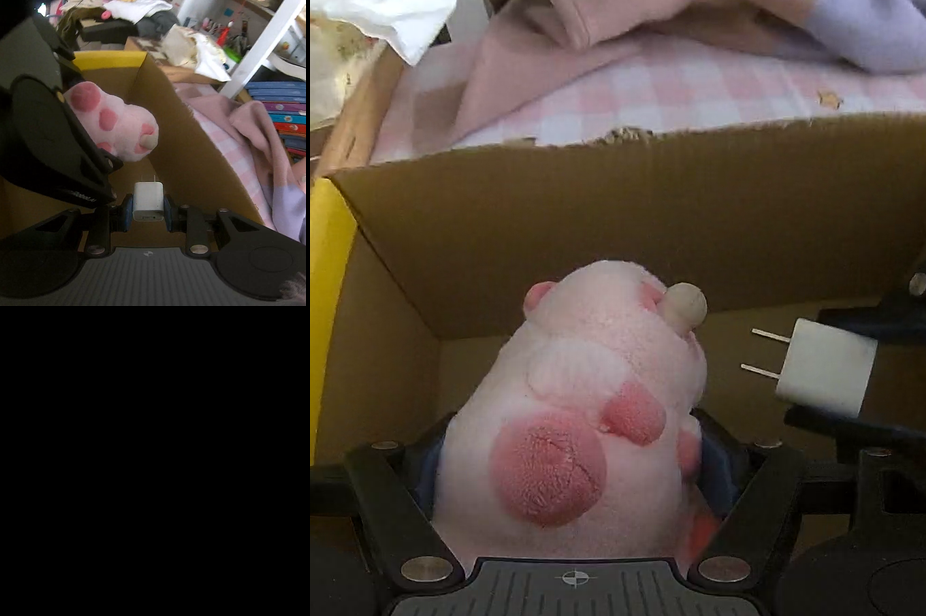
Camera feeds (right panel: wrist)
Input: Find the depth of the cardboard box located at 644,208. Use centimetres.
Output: The cardboard box located at 644,208 sits about 16.7 centimetres away.
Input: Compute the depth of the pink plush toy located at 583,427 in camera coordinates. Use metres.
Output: Around 0.098 metres.
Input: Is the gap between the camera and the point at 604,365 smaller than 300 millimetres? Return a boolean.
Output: true
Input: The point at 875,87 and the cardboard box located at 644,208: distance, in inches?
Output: About 10.9 inches.
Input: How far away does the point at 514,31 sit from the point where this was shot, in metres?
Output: Somewhere near 0.305 metres.
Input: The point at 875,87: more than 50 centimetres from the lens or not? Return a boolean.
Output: false
